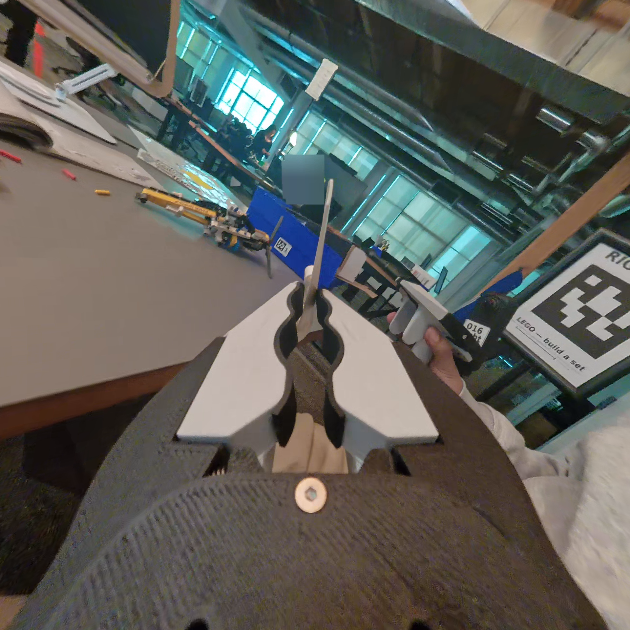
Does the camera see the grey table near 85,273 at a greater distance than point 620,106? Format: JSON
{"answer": false}

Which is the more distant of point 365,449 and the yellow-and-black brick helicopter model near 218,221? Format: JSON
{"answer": "yellow-and-black brick helicopter model near 218,221"}

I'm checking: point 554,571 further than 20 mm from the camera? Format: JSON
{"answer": true}

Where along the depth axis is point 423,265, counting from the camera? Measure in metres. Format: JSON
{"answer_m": 3.247}

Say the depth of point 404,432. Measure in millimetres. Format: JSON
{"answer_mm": 65}

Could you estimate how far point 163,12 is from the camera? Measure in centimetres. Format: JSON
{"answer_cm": 48.6}

